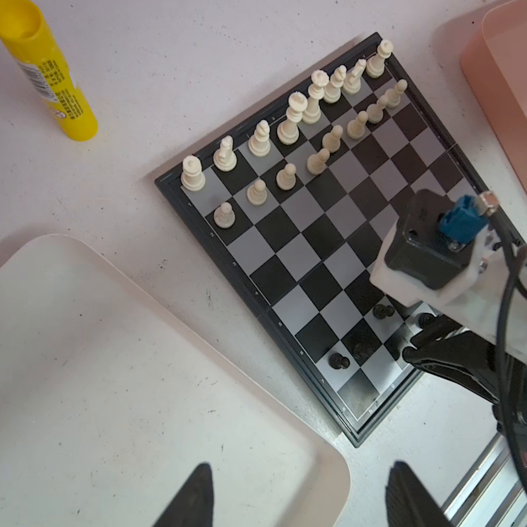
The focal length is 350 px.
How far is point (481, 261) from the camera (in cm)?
15.2
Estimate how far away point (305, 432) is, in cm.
28.6
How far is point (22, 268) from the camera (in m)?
0.228
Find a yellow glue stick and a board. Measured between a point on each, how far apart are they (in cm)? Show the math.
Yellow glue stick: pixel (19, 22), depth ≈ 18.8 cm
Board: pixel (297, 252), depth ≈ 28.5 cm
Difference across the image ≈ 18.3 cm
Depth difference = 28.5 − 18.8 = 9.7 cm
Distance = √(difference across the image² + depth difference²) = √(18.3² + 9.7²) = 20.7 cm
